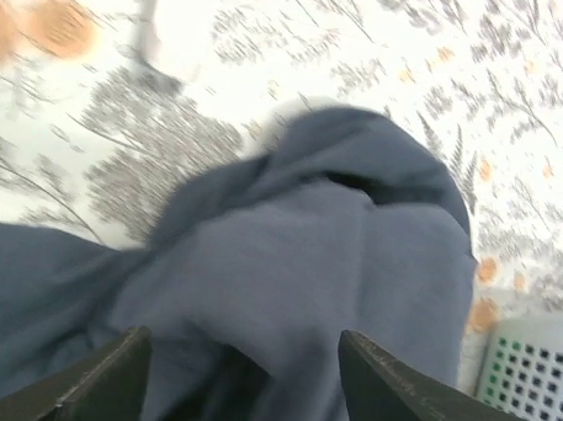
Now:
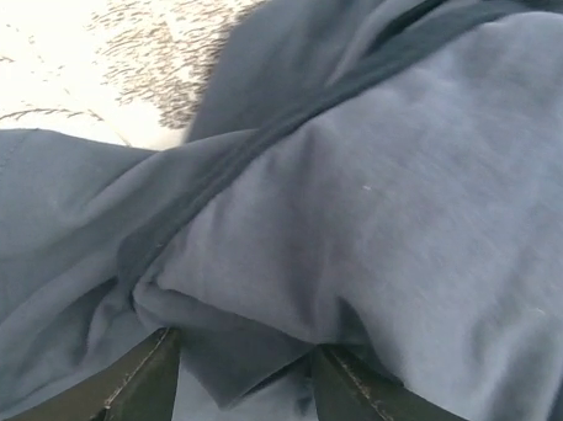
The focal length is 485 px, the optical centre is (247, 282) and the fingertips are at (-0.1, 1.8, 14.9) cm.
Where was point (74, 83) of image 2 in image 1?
[76, 206]
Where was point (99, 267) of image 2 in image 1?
[68, 317]
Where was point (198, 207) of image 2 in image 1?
[131, 277]
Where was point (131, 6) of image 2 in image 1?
[118, 168]
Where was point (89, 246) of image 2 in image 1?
[64, 302]
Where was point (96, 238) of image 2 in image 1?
[70, 297]
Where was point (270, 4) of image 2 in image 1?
[206, 175]
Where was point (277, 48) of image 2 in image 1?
[206, 198]
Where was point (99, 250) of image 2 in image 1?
[70, 306]
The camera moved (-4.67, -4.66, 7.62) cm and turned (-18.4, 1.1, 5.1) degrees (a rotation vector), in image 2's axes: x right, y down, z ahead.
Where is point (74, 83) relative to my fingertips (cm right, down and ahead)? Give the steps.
Match in image 1: (76, 206)
Lens distortion: small
Without the rotation = (76, 206) rotated by (18.4, -1.1, -5.1) degrees = (32, 49)
Disparity in x = 32 - 74 = -42 px
Pixels from centre = 32 - 247 = -215 px
Depth = (focal length * move right - pixels from centre * move ahead) / disparity = (485 * (-4.67) - (-215) * 7.62) / (-42) = (-2264.95 - (-1638.3)) / (-42) = -626.65 / (-42) = 14.9 cm
Right of the camera = (x - centre x) * depth / focal length = (74 - 247) * 14.9 / 485 = -5.3 cm
Down from the camera = (y - centre y) * depth / focal length = (83 - 282) * 14.9 / 485 = -6.1 cm
Offset = (right, down, depth) - fingertips = (-5.3, -6.1, 14.9) - (-0.1, 1.8, 14.9) = (-5.2, -7.9, 0.0) cm
Would closing now pinch that exact spot? no
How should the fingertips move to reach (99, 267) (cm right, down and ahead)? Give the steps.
Match in image 1: (68, 317)
Lens distortion: small
Without the rotation = (68, 317) rotated by (18.4, -1.1, -5.1) degrees = (50, 176)
Disparity in y = 176 - 267 = -91 px
Pixels from centre = 176 - 282 = -106 px
Depth = (focal length * move down - pixels from centre * move ahead) / disparity = (485 * (-4.66) - (-106) * 7.62) / (-91) = (-2260.1 - (-807.72)) / (-91) = -1452.38 / (-91) = 16.0 cm
Right of the camera = (x - centre x) * depth / focal length = (99 - 247) * 16.0 / 485 = -4.9 cm
Down from the camera = (y - centre y) * depth / focal length = (267 - 282) * 16.0 / 485 = -0.5 cm
Offset = (right, down, depth) - fingertips = (-4.9, -0.5, 16.0) - (-0.1, 1.8, 14.9) = (-4.8, -2.3, 1.1) cm
Would closing now pinch that exact spot? no
